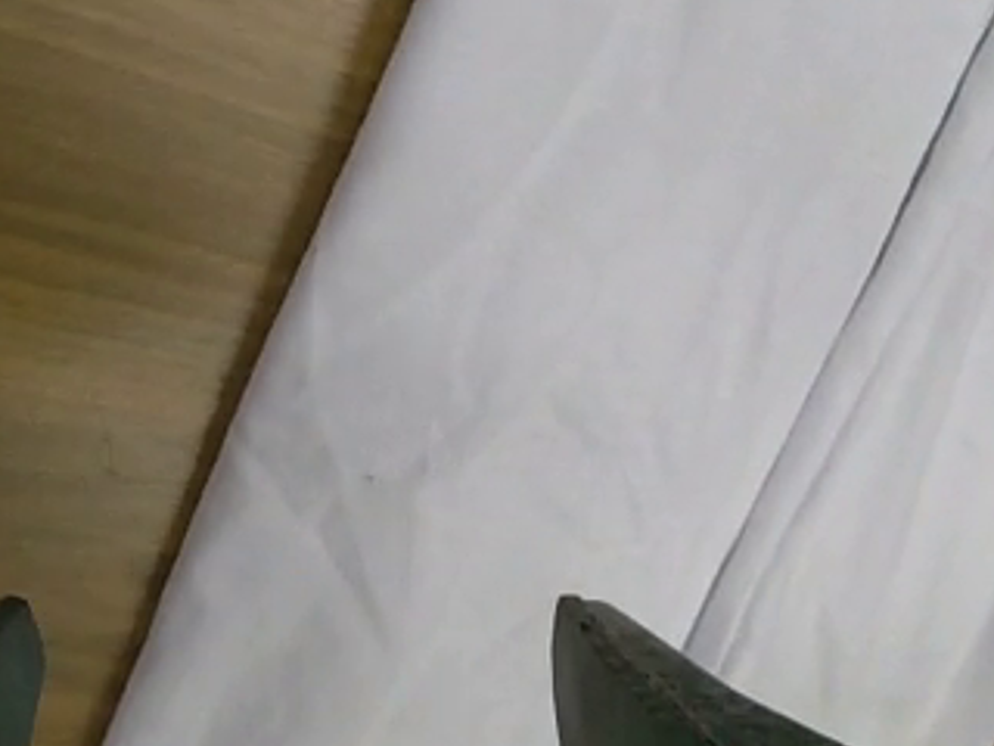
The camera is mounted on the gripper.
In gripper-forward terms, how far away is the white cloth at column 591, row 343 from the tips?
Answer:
approximately 8.5 centimetres
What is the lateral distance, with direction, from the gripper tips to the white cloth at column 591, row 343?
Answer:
right: 5.4 centimetres
